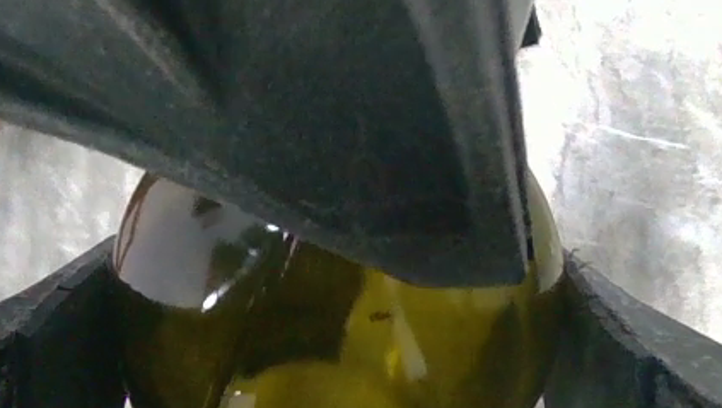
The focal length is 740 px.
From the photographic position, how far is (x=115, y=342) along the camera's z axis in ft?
0.39

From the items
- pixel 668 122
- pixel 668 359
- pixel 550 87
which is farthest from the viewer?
pixel 550 87

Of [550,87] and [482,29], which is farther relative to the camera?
[550,87]

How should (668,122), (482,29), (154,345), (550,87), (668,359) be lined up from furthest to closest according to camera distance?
1. (550,87)
2. (668,122)
3. (154,345)
4. (668,359)
5. (482,29)

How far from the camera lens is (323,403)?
99 mm

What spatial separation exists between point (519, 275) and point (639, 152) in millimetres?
200

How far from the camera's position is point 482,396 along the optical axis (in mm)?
105

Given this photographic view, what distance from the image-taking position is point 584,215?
0.27m

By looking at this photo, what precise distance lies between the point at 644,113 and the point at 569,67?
0.112 feet

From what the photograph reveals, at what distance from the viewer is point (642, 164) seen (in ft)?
0.84

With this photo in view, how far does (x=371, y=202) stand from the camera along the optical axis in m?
0.07

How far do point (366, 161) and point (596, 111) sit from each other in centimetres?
22.3

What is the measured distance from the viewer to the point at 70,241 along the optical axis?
1.524ft

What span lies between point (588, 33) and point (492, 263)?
0.22 meters

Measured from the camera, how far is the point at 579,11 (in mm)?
272

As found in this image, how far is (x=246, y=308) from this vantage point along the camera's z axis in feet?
0.33

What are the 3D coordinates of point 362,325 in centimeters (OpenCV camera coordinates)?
(0.0, 1.6, 9.9)

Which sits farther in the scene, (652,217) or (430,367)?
(652,217)

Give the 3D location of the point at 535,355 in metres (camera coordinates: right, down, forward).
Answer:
(0.027, 0.023, 0.114)

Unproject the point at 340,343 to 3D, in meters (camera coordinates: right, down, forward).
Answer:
(-0.003, 0.019, 0.099)

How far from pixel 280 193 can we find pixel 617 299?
65mm

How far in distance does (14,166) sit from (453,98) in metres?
0.52

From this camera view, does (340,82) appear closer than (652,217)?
Yes
